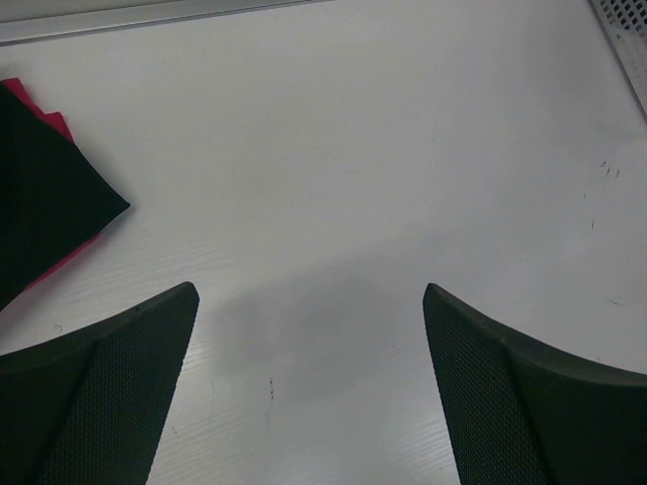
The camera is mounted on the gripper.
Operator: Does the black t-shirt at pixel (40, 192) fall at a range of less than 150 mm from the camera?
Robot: no
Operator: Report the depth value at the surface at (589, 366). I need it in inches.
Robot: That's 3.0 in.
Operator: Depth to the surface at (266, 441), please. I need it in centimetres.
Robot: I'd estimate 36.4 cm.
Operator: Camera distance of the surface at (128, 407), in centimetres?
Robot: The depth is 9.9 cm.
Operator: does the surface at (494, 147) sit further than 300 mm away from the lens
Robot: yes
